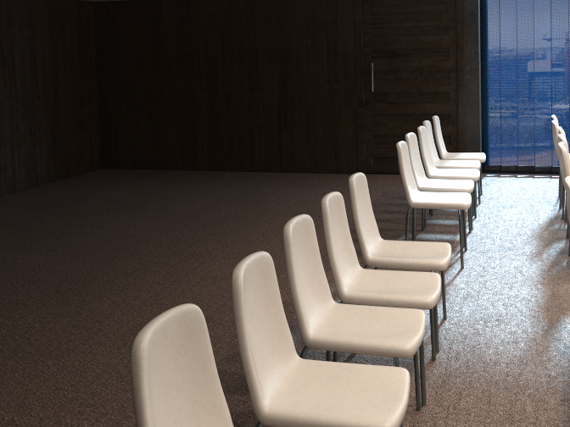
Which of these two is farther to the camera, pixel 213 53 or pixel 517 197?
pixel 213 53

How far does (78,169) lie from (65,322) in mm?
6125

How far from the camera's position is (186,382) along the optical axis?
2.17m

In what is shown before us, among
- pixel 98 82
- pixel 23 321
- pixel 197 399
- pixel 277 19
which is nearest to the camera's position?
pixel 197 399

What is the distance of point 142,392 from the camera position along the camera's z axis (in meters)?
1.90

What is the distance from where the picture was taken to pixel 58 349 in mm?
4286

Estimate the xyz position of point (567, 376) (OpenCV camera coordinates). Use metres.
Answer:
(1.37, 0.78, 3.74)

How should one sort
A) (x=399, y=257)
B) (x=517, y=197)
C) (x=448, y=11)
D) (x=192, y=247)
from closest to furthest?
(x=399, y=257) < (x=192, y=247) < (x=517, y=197) < (x=448, y=11)

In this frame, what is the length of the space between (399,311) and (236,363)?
1.09 m

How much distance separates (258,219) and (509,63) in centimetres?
410

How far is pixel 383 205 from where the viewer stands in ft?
25.8

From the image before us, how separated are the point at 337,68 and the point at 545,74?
263 cm

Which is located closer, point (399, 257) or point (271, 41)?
point (399, 257)

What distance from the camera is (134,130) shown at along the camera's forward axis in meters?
10.8

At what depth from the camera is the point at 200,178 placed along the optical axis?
32.6 ft

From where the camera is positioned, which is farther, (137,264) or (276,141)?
(276,141)

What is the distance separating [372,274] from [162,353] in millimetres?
1958

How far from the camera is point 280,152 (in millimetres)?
10146

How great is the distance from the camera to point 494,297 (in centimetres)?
490

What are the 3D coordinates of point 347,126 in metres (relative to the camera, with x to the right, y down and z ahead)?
(0.83, -1.15, 9.77)

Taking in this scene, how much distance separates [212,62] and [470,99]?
3540mm

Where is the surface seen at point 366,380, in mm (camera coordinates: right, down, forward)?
(279, 568, 2674)

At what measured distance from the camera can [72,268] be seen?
5853 millimetres
